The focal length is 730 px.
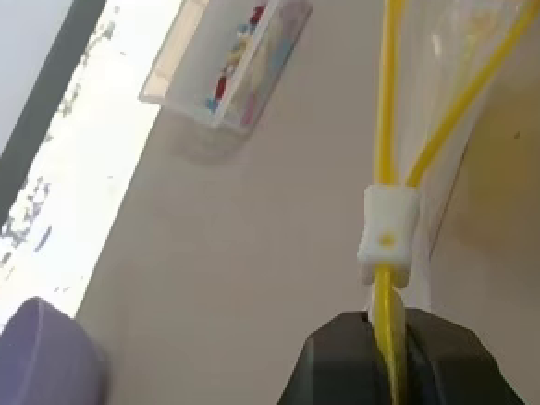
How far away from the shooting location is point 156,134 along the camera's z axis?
558 millimetres

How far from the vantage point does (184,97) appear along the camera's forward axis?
447 mm

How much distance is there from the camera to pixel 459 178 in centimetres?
24.3

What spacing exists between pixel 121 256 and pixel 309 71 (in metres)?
0.208

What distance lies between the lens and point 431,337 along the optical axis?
0.267 feet

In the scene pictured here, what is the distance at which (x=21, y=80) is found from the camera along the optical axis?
730 millimetres

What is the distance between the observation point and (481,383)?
0.072m

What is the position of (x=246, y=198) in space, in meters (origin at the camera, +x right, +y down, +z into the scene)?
(-0.011, -0.001, 0.378)

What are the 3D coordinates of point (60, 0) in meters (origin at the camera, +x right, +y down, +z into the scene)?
(-0.201, -0.193, 0.737)

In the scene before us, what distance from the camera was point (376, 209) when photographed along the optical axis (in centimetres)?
10.3

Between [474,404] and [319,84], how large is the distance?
30.4 cm

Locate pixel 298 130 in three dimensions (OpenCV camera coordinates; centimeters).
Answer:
(1.4, -3.4, 36.1)

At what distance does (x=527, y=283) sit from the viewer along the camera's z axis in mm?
199

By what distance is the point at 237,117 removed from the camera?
0.404 meters

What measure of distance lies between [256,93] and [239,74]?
16mm
